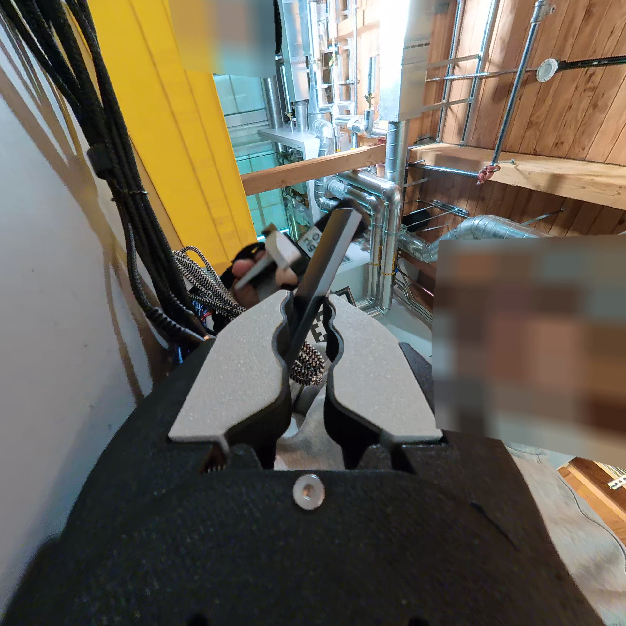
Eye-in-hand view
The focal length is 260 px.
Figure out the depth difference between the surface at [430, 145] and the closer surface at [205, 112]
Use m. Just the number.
2.60
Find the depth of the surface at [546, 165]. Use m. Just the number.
1.95
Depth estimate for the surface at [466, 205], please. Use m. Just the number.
2.93
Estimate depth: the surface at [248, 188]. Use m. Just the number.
2.71
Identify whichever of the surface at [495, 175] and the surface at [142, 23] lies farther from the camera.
surface at [495, 175]
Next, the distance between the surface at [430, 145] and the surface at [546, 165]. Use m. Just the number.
1.28
